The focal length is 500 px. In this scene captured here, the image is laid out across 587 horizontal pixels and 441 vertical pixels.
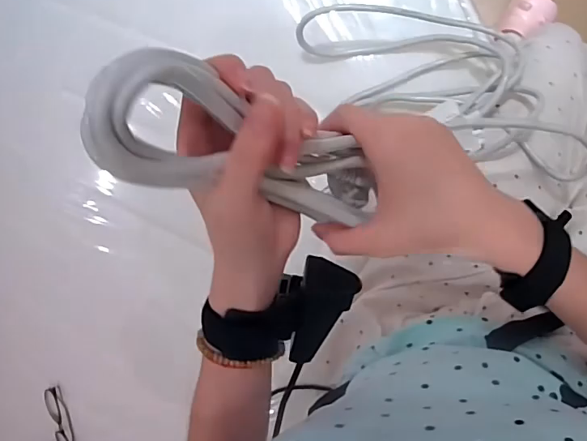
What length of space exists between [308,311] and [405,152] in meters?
0.12

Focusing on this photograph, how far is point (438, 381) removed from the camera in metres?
0.29

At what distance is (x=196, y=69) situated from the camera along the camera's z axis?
0.22 metres

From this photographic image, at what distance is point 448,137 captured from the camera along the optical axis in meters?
0.29

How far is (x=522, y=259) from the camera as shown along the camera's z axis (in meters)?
0.27

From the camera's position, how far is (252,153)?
0.736 ft

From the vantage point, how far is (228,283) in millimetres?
284

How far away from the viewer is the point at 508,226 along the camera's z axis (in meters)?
0.27

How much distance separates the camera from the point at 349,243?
297 mm

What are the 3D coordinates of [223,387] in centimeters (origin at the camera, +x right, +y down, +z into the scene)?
(-5.0, 11.2, 32.3)

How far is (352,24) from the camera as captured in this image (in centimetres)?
51.9

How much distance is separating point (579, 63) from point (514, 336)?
30.5 centimetres

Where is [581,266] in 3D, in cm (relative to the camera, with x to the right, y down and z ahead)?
(18.9, 3.2, 28.9)

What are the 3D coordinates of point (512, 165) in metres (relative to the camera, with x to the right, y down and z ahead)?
(0.217, -0.055, 0.459)
